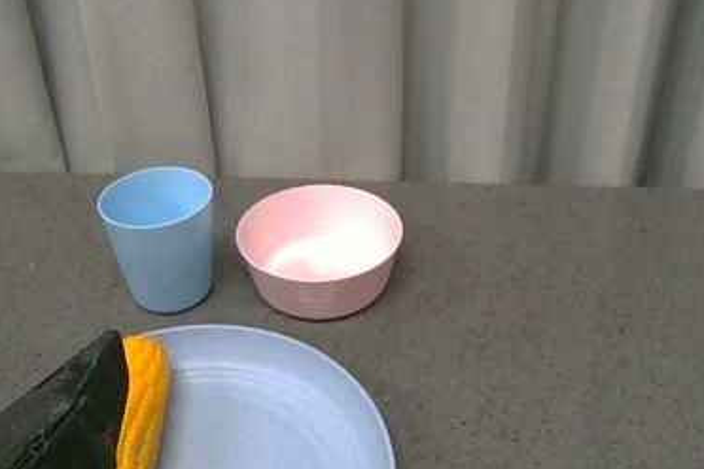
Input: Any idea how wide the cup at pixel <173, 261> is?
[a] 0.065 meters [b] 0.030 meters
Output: a
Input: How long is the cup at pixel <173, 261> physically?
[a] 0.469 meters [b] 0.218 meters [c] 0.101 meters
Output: c
